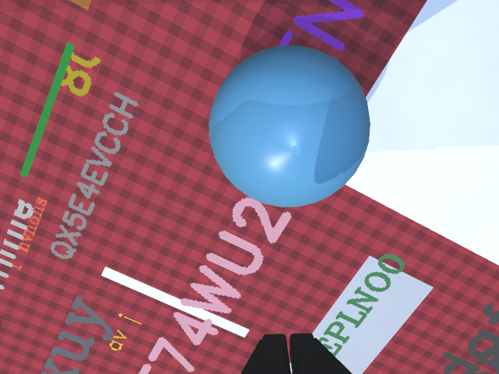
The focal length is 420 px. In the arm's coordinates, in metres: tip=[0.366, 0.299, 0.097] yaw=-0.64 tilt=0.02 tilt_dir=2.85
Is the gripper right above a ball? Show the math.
Ball: pixel (289, 125)
Going straight down, the gripper lands at: (271, 199)
Gap right in the picture ~ 0.004 m
Gap up in the picture ~ 0.055 m
Picture right, in the arm's axes = (cos(yaw), sin(yaw)) = (cos(-0.64), sin(-0.64)) = (0.802, -0.597)
Picture up, in the arm's axes = (-sin(yaw), cos(yaw)) = (0.597, 0.802)
Move = gap right * picture right + gap up * picture up = 0.004 * (0.802, -0.597) + 0.055 * (0.597, 0.802) = (0.036, 0.042) m
Goal = tip + move = (0.366, 0.299) + (0.036, 0.042) = (0.402, 0.341) m
Distance to move = sqrt(0.036**2 + 0.042**2) = 0.055 m
Lined up (within 0.02 m)? 0.055 >= 0.02, so no
